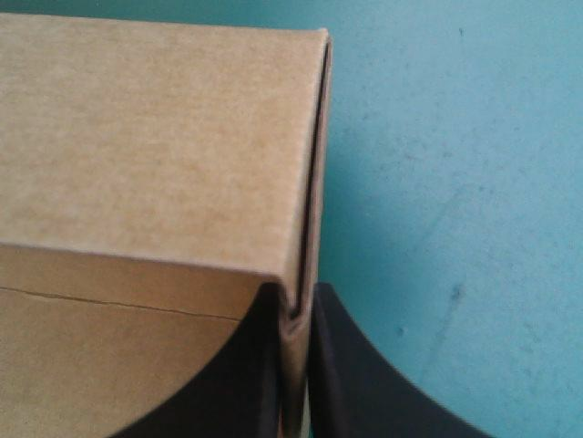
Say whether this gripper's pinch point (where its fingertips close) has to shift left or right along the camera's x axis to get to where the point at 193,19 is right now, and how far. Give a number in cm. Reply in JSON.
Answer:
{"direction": "left", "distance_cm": 6.0}

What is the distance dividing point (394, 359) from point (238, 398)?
202 mm

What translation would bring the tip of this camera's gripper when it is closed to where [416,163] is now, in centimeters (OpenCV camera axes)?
(6.9, -5.1, 13.0)

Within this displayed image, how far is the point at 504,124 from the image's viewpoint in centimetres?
24.5

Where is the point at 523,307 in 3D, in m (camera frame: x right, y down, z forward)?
(0.124, 0.058, 0.241)

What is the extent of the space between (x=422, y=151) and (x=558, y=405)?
0.496 ft

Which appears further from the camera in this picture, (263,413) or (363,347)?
(363,347)

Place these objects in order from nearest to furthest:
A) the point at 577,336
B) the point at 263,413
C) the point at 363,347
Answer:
the point at 263,413 → the point at 363,347 → the point at 577,336

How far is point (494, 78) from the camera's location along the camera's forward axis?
0.246 m

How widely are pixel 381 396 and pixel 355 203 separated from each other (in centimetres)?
19.0

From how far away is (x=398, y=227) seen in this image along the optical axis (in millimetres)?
253

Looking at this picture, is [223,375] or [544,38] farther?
[544,38]

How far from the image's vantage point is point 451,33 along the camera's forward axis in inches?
9.85

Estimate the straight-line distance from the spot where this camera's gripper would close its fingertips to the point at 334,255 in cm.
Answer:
13.8

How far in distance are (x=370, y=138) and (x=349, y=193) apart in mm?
34

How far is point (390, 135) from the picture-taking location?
0.255 m

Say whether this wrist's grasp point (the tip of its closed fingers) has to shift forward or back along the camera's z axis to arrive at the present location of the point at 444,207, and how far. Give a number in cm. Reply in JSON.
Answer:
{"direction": "forward", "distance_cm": 12.7}

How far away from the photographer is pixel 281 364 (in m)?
0.087

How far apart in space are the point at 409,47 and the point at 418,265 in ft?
0.399

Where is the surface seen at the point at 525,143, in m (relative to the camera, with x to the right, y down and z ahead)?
(0.126, -0.029, 0.243)

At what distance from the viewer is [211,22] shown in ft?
0.900

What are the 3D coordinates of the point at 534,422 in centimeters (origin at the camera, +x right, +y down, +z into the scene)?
(12.9, 11.9, 23.9)

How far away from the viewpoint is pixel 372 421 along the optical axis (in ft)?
0.207

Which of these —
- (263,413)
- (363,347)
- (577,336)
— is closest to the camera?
(263,413)

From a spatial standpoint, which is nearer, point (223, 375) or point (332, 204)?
point (223, 375)

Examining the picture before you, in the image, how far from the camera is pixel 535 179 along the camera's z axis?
242 millimetres

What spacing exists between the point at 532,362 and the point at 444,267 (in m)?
0.065
